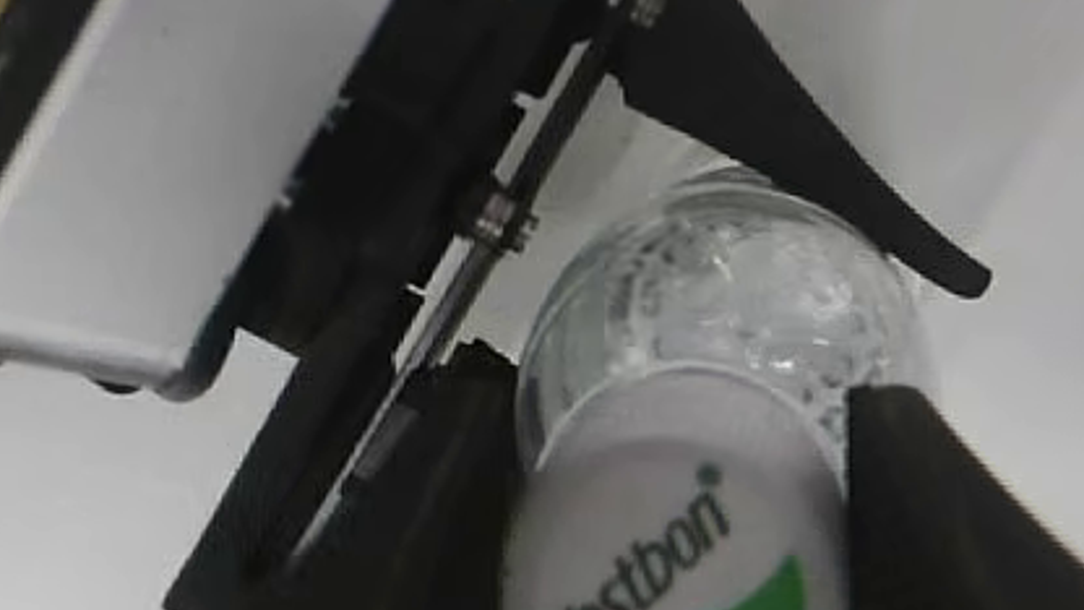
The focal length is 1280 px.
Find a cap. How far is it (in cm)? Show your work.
Position in the image: (673, 574)
Endpoints: (506, 566), (845, 566)
Span in the image = 845 - 506 = 339 px
Real span ≈ 2.6 cm
Distance = focal length * real span / span in the image = 1280 * 2.6 / 339 = 9.8 cm
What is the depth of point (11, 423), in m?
0.296
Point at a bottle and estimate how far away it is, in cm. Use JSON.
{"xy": [639, 491], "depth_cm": 9.6}
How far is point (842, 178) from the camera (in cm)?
18.4
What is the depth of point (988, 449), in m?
0.274
